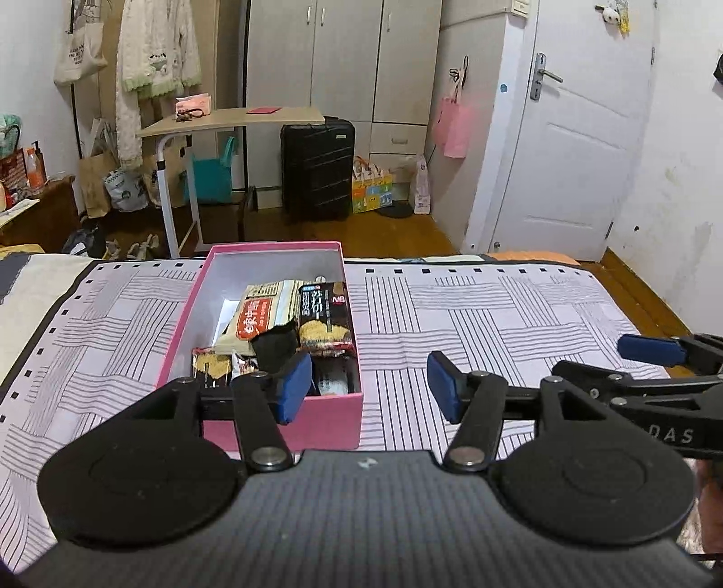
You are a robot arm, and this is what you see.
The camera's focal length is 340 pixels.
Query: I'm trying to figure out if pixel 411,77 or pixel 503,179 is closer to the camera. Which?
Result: Pixel 503,179
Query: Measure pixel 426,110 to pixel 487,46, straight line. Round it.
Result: About 63 cm
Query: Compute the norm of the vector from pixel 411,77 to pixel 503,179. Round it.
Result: About 79 cm
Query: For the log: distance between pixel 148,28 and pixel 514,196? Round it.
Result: About 176 cm
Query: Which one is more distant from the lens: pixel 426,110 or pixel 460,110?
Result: Pixel 426,110
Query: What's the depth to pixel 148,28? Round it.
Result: About 83 cm
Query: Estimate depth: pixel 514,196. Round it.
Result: About 142 cm
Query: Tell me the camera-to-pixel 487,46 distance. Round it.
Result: About 114 cm
